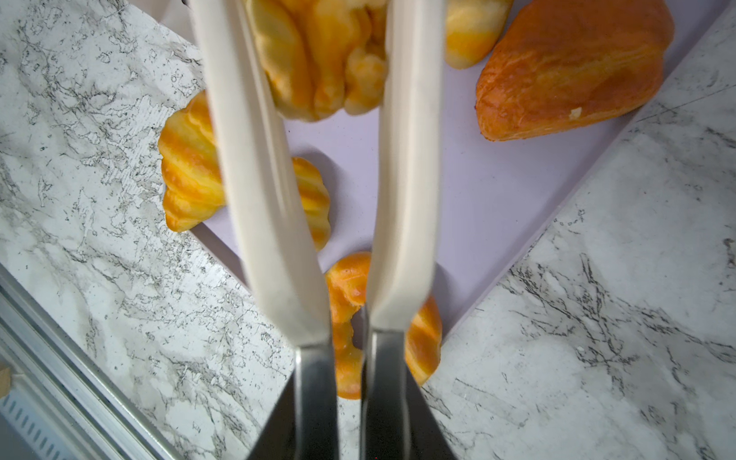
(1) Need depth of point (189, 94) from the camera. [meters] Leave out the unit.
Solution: 0.264
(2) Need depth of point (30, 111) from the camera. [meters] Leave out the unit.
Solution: 0.296
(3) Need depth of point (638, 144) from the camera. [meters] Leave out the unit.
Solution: 0.213
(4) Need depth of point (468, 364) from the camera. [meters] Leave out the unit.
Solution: 0.251
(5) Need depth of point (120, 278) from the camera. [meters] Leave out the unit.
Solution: 0.300
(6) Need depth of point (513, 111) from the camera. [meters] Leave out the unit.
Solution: 0.198
